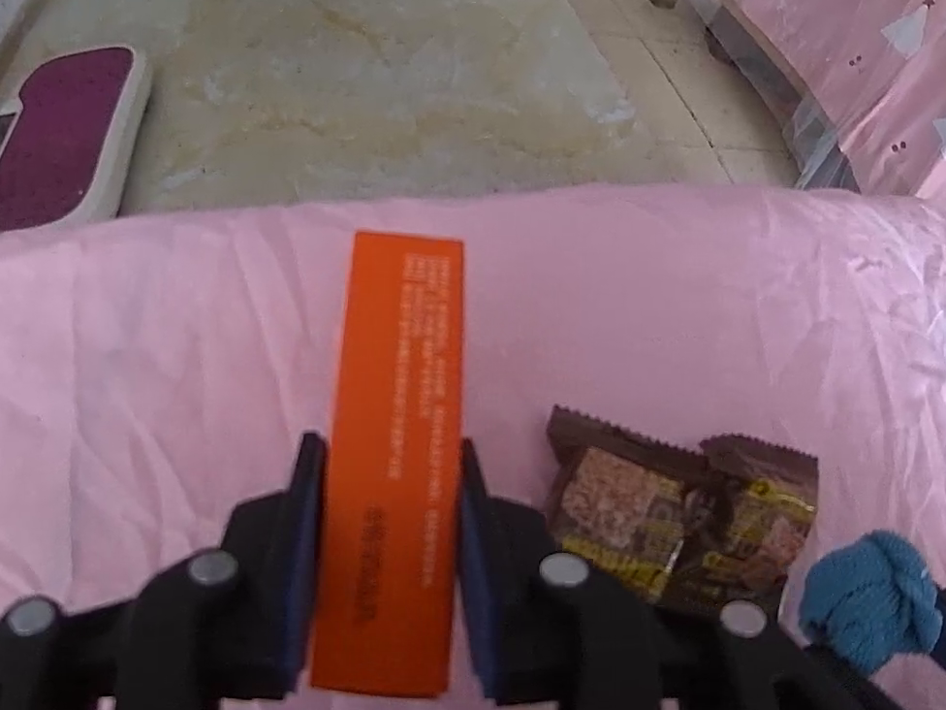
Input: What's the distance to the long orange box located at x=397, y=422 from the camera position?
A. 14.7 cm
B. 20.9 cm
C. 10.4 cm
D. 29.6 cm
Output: C
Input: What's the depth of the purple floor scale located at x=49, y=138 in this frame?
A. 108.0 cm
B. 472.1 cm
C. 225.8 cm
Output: A
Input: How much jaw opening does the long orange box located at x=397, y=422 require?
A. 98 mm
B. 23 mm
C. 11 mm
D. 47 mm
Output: B
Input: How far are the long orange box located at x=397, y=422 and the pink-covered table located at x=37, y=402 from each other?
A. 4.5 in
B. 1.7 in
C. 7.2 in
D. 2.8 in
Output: A
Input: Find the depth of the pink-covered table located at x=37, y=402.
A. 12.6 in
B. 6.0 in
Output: B
